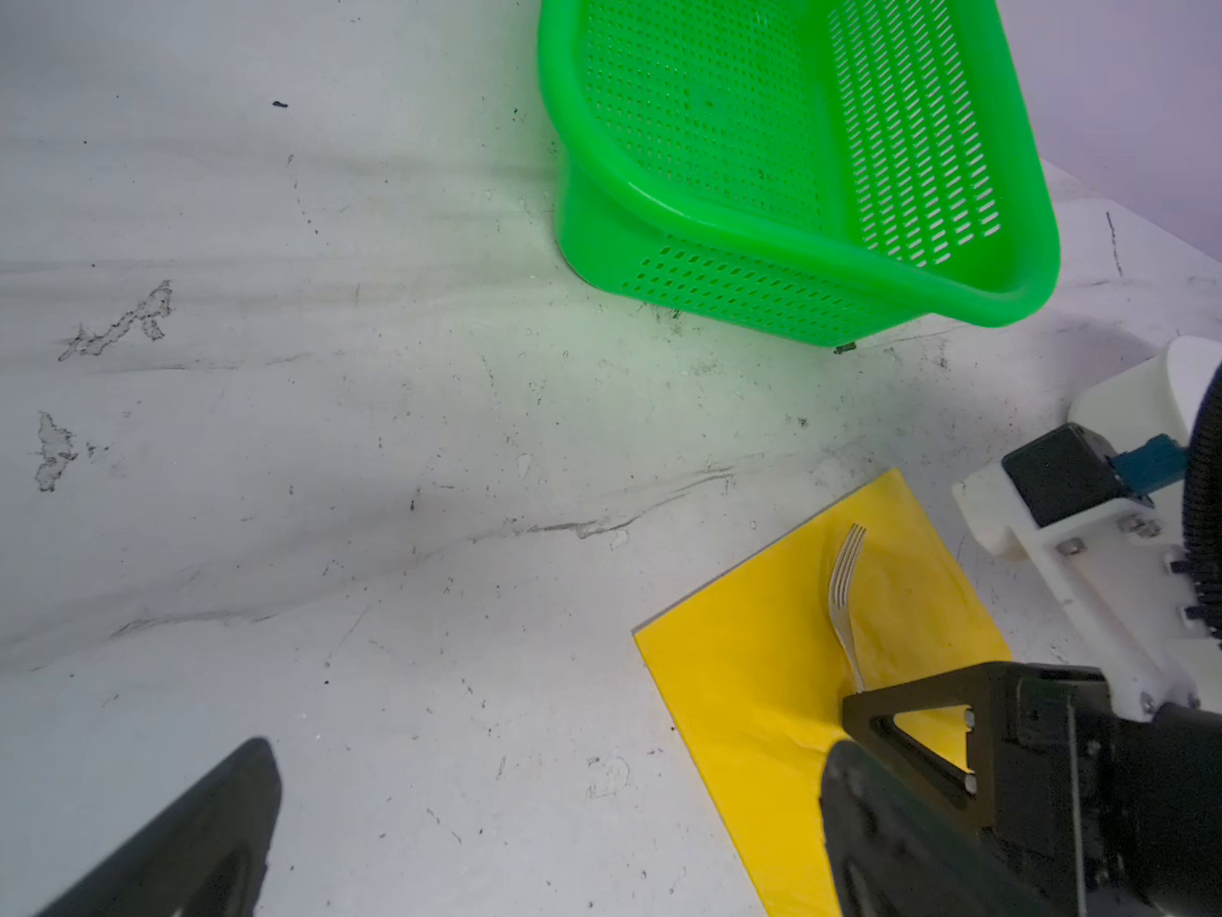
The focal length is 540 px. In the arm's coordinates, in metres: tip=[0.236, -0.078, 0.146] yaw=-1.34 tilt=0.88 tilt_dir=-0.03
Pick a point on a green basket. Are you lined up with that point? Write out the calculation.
Green basket: at (803, 184)
Going straight down, the gripper lands at: (449, 732)
Error right in the image: about 0.213 m
Error up in the image: about 0.311 m
Image right, in the arm's axes = (cos(yaw), sin(yaw)) = (cos(-1.34), sin(-1.34)) = (0.229, -0.973)
Image up, in the arm's axes = (-sin(yaw), cos(yaw)) = (0.973, 0.229)
Move = error right * image right + error up * image up = 0.213 * (0.229, -0.973) + 0.311 * (0.973, 0.229) = (0.351, -0.136) m
New position = tip + move = (0.236, -0.078) + (0.351, -0.136) = (0.587, -0.214) m
Length of the move = sqrt(0.351^2 + (-0.136)^2) = 0.376 m
Lined up (within 0.02 m)? 0.376 >= 0.02, so no
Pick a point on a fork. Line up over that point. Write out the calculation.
Fork: at (840, 583)
Going straight down, the gripper lands at: (449, 732)
Error right in the image: about 0.197 m
Error up in the image: about 0.063 m
Image right, in the arm's axes = (cos(yaw), sin(yaw)) = (cos(-1.34), sin(-1.34)) = (0.229, -0.973)
Image up, in the arm's axes = (-sin(yaw), cos(yaw)) = (0.973, 0.229)
Move = error right * image right + error up * image up = 0.197 * (0.229, -0.973) + 0.063 * (0.973, 0.229) = (0.106, -0.177) m
New position = tip + move = (0.236, -0.078) + (0.106, -0.177) = (0.342, -0.255) m
Length of the move = sqrt(0.106^2 + (-0.177)^2) = 0.206 m
Already lined up (within 0.02 m)? 0.206 >= 0.02, so no
